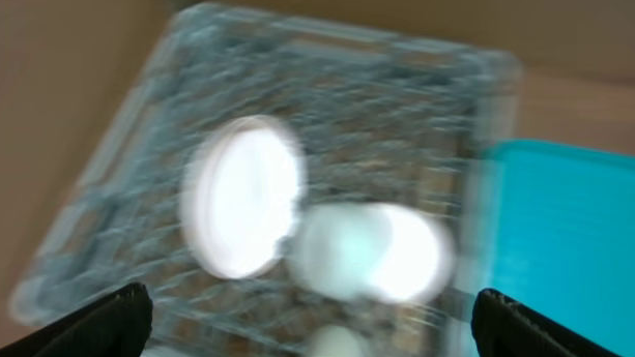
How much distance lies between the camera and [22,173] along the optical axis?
0.458 meters

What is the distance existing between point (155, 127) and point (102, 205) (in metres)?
0.136

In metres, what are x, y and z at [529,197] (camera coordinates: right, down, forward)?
(0.304, 0.027, 0.482)

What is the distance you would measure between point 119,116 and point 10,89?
0.424 ft

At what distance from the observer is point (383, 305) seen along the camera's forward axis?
43.3 cm

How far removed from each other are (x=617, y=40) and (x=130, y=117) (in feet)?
2.342

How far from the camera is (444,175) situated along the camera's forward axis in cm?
48.9

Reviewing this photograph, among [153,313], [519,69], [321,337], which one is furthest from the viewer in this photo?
[519,69]

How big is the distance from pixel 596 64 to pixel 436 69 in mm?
259

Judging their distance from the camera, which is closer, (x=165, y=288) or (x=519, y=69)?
(x=165, y=288)

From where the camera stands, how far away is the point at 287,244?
1.506 ft

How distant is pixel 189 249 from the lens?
0.463 metres

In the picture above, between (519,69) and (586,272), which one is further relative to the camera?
(519,69)

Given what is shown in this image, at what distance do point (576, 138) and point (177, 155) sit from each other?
0.612 metres

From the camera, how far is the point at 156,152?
0.511m

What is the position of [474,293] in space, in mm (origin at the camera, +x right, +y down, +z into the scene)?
(164, 120, 349)

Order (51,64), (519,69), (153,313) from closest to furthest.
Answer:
(153,313), (51,64), (519,69)

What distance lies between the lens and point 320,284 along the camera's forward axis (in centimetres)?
39.4

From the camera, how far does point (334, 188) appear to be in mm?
486

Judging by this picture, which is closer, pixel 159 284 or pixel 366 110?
pixel 159 284

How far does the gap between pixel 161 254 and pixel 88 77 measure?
305mm

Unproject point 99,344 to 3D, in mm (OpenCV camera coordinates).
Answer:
(-48, 36, 72)

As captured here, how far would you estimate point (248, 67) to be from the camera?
1.823 ft
